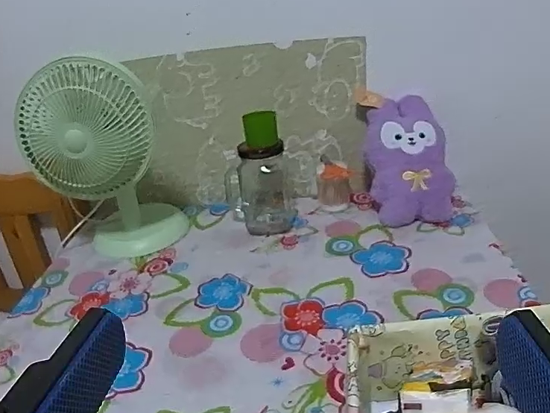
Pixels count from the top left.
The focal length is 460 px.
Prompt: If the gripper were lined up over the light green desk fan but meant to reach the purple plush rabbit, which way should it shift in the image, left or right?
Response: right

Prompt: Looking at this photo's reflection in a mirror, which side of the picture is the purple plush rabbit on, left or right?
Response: left

